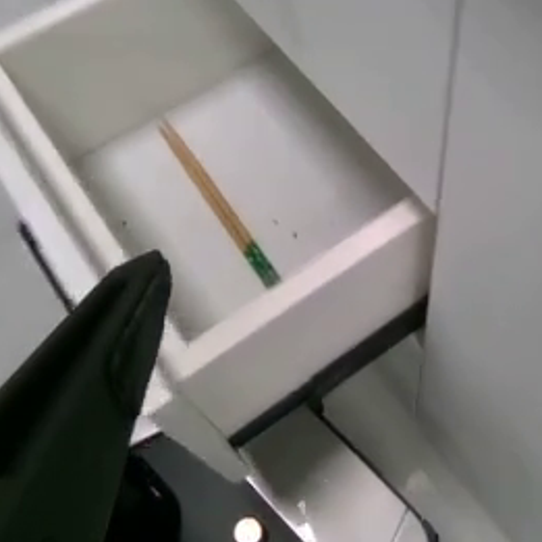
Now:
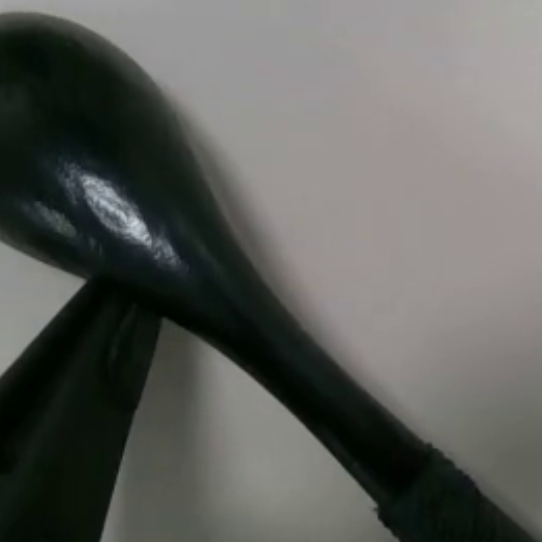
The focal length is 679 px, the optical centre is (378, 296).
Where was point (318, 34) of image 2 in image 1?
out of view
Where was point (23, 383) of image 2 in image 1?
on the gripper
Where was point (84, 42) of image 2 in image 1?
out of view
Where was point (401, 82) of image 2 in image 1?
out of view
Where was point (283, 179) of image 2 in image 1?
out of view
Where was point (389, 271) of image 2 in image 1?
out of view
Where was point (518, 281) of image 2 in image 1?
out of view
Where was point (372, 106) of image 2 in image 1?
out of view
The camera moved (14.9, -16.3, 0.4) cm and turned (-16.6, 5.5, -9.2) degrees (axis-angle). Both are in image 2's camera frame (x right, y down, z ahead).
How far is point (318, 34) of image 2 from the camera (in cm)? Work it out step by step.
Match in image 1: out of view, so can't triangulate
Depth by eye ≈ 13.1 cm
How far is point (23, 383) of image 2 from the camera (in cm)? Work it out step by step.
Match in image 1: it moves with the camera, so can't triangulate
Depth by eye ≈ 8.3 cm
